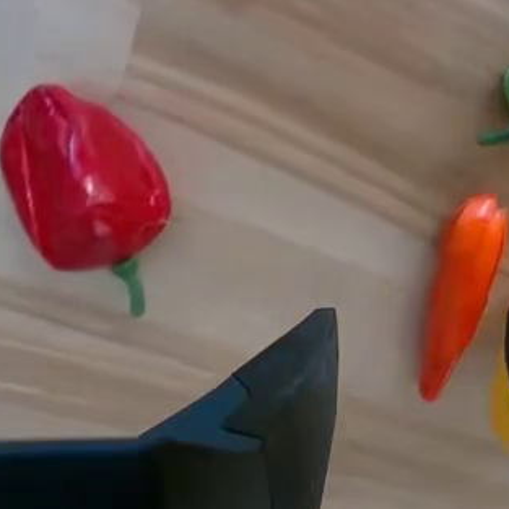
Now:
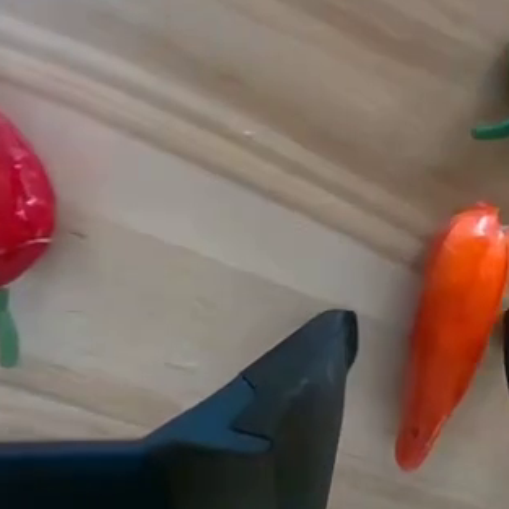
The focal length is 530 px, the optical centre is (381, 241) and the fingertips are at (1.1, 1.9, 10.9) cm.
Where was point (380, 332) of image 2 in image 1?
[405, 291]
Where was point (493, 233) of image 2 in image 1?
[492, 215]
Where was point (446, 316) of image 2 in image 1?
[457, 279]
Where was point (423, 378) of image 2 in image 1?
[439, 325]
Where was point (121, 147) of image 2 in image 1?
[215, 151]
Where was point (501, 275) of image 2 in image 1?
[499, 248]
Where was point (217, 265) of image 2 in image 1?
[283, 243]
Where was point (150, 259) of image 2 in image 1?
[234, 238]
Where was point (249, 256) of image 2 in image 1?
[307, 234]
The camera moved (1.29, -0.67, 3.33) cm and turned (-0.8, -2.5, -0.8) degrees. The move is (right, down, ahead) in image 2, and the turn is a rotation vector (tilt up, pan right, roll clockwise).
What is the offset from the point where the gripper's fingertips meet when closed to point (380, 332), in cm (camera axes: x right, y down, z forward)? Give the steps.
Match in image 1: (405, 291)
Lens distortion: small
Corrected for the turn = (405, 291) rotated by (0.8, 2.5, 0.8) degrees = (428, 284)
Shift in x = 428 - 380 = 48 px
Pixels from centre = 428 - 381 = 47 px
Depth = (focal length * move right - pixels from centre * move ahead) / shift = (530 * 1.29 - 47 * 3.33) / 48 = (683.7 - 156.51) / 48 = 527.19 / 48 = 11.0 cm
Right of the camera = (x - centre x) * depth / focal length = (380 - 381) * 11.0 / 530 = 0.0 cm
Down from the camera = (y - centre y) * depth / focal length = (332 - 241) * 11.0 / 530 = 1.9 cm
Offset = (right, down, depth) - fingertips = (0.0, 1.9, 11.0) - (1.1, 1.9, 10.9) = (-1.1, 0.0, 0.1) cm
Would closing now pinch that exact spot? yes
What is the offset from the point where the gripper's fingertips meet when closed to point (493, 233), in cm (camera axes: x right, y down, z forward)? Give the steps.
Match in image 1: (492, 215)
Lens distortion: small
Corrected for the turn = (492, 215) rotated by (0.8, 2.5, 0.8) degrees = (517, 209)
Shift in x = 517 - 493 = 24 px
Pixels from centre = 517 - 381 = 136 px
Depth = (focal length * move right - pixels from centre * move ahead) / shift = (530 * 1.29 - 136 * 3.33) / 24 = (683.7 - 452.88) / 24 = 230.82 / 24 = 9.6 cm
Right of the camera = (x - centre x) * depth / focal length = (493 - 381) * 9.6 / 530 = 2.0 cm
Down from the camera = (y - centre y) * depth / focal length = (233 - 241) * 9.6 / 530 = -0.1 cm
Offset = (right, down, depth) - fingertips = (2.0, -0.1, 9.6) - (1.1, 1.9, 10.9) = (0.9, -2.0, -1.3) cm
Would closing now pinch that exact spot? no
